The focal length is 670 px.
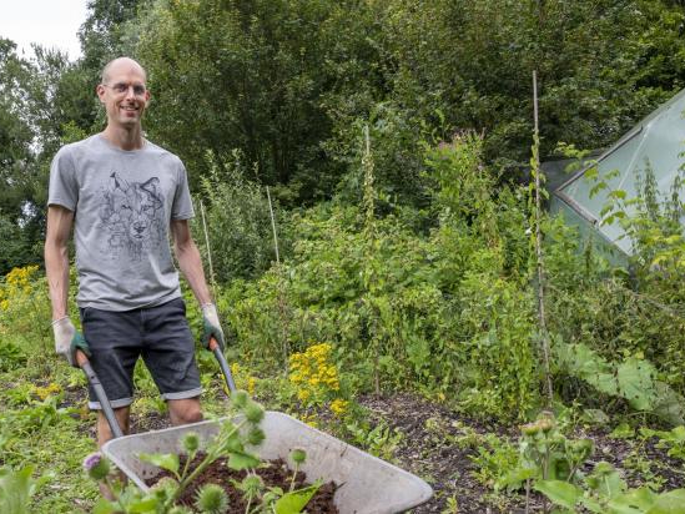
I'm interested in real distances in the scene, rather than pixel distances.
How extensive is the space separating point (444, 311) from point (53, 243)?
90.5 inches

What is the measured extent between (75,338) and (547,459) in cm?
150

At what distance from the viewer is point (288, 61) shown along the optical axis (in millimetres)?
9510

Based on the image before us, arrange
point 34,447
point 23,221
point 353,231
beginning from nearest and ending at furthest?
point 34,447
point 353,231
point 23,221

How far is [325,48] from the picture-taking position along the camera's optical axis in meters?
9.79

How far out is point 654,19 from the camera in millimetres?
14551

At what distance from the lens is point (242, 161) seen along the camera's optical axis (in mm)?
9979

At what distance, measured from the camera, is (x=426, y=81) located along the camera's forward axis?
318 inches

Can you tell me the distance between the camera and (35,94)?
19317mm

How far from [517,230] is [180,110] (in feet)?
20.7

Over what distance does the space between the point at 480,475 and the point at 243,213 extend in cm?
531

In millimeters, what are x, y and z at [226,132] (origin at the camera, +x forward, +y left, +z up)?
(9793, 1705, 1820)

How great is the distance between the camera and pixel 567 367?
3.30 m

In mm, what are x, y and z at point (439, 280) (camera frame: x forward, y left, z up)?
(4867, -690, -165)

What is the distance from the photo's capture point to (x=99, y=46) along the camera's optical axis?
20676 mm

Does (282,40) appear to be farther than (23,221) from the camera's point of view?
No

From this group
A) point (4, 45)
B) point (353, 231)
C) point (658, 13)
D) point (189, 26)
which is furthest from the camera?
point (4, 45)

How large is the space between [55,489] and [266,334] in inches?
77.9

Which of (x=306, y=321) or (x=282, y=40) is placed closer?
(x=306, y=321)

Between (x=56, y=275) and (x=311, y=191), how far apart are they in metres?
7.71

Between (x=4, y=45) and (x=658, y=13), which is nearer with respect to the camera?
(x=658, y=13)

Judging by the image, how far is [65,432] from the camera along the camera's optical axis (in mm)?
3750

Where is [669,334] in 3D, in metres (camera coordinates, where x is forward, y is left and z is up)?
(3.42, -1.60, -0.38)
